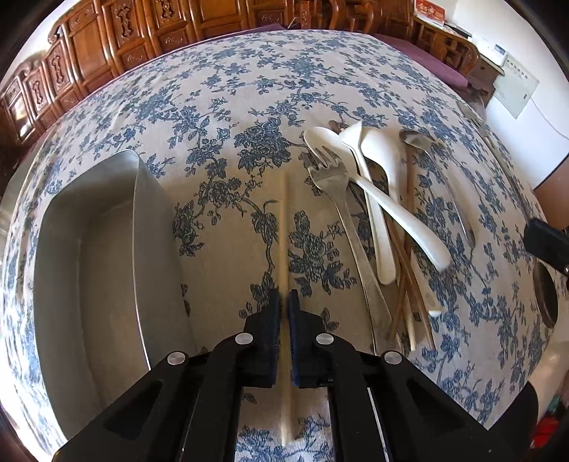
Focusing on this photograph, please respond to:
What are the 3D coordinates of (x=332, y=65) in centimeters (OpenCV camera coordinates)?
(7.6, -27.6, 25.4)

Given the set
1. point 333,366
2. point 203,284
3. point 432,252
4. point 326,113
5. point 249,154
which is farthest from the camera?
point 326,113

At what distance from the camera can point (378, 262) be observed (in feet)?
0.443

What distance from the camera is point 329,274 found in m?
0.136

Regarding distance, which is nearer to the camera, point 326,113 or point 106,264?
point 106,264

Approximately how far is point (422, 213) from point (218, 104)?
0.790 feet

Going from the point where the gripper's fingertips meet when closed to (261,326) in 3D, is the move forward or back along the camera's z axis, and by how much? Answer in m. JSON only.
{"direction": "back", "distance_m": 0.039}

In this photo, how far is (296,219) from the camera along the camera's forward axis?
0.496 feet

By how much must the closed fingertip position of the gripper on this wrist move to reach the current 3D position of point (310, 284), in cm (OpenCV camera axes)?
(1.7, -0.8, 0.4)

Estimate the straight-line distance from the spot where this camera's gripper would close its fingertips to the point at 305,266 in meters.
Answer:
0.025

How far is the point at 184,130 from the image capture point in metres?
0.194

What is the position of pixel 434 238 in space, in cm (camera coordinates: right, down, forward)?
(8.2, -0.2, 9.9)

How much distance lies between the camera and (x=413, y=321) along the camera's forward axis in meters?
0.121

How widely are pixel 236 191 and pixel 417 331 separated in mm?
167

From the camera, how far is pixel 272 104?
20.5 centimetres

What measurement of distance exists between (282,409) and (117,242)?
17.5 cm

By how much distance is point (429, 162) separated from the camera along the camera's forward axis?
175 millimetres

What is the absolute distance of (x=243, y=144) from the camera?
0.179 metres

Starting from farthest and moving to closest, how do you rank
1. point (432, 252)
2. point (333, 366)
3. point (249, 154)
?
1. point (249, 154)
2. point (432, 252)
3. point (333, 366)

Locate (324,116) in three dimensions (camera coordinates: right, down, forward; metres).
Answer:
(0.042, -0.129, 0.196)

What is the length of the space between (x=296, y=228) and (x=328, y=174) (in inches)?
1.82

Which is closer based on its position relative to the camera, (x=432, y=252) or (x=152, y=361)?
(x=152, y=361)

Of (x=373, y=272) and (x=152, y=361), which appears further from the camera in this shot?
(x=373, y=272)

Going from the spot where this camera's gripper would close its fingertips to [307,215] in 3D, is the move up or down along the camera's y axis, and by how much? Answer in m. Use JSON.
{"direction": "up", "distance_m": 0.053}

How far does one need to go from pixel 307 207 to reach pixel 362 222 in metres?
0.042

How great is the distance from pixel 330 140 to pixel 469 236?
153 mm

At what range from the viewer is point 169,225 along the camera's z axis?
14.4 centimetres
